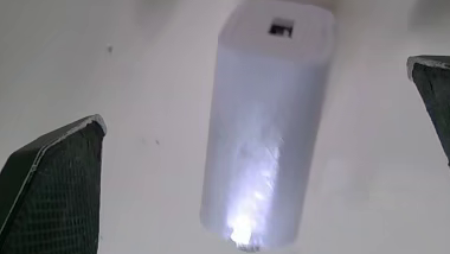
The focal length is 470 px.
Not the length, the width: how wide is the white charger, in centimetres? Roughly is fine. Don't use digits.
Two centimetres
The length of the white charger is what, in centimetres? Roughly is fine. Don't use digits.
Six centimetres
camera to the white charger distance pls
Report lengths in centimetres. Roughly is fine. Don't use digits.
Nine centimetres
